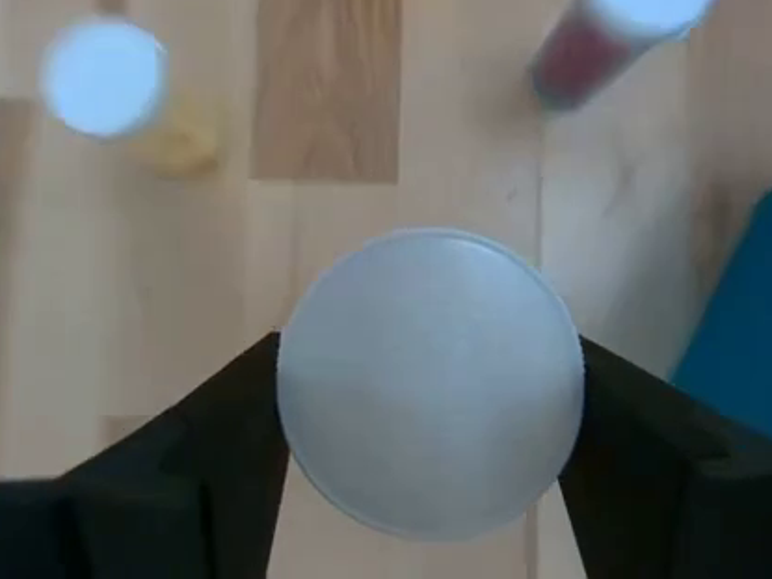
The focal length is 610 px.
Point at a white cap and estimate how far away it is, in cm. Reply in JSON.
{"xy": [434, 371], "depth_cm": 9.1}
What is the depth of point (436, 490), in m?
0.088
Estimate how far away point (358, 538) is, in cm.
18.2
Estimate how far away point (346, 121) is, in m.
0.192
